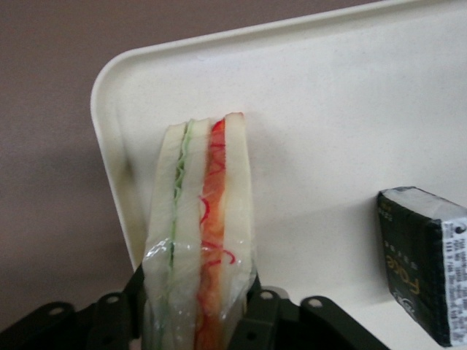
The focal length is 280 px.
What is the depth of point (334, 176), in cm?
18.3
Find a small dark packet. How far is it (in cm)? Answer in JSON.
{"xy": [425, 263], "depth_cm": 14.3}
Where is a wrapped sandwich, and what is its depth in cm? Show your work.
Location: (198, 241)
Edge pixels: (148, 231), (253, 232)
Span in pixels = √((253 − 148)² + (232 − 231)²) = 105 px
Actual span ≈ 4.7 cm
Distance from the camera = focal length × actual span / span in pixels = 280 × 4.7 / 105 = 12.5 cm
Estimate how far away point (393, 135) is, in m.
0.18
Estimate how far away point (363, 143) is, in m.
0.18
